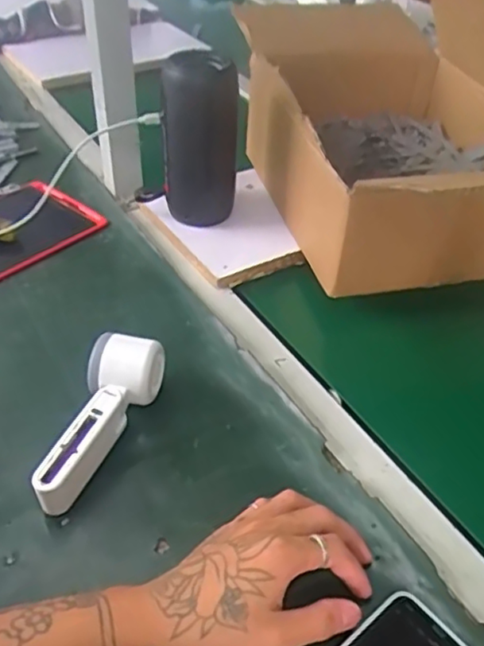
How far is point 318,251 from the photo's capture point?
68.6cm

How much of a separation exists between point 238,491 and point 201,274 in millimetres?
283

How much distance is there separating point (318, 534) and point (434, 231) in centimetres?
33.4

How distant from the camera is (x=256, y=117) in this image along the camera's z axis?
0.826 m

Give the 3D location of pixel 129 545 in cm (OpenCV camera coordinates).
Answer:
(-8.4, 16.6, 46.9)

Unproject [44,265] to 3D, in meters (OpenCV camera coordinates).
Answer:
(-0.223, -0.065, 0.718)

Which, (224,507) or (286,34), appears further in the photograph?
(286,34)

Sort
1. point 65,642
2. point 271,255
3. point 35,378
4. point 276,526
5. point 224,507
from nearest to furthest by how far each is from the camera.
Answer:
point 65,642 < point 276,526 < point 224,507 < point 35,378 < point 271,255

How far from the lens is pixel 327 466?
0.522 meters

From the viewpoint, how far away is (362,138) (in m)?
0.856

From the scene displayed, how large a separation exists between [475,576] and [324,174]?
38.4cm

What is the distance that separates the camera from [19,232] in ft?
2.367

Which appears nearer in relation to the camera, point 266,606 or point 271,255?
point 266,606

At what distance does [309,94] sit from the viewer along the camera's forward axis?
853 mm

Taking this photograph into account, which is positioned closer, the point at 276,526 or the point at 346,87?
the point at 276,526

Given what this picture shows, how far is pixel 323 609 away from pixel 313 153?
0.431m

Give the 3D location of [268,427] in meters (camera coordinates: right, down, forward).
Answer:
(0.023, 0.092, 0.550)

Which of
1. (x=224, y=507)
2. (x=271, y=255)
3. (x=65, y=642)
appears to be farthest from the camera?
(x=271, y=255)

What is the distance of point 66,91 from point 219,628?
111.0 cm

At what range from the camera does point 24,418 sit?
0.560m

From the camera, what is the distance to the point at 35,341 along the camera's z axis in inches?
25.45

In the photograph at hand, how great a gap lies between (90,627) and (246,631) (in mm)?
93

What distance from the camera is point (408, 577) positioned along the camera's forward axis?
45.0 centimetres
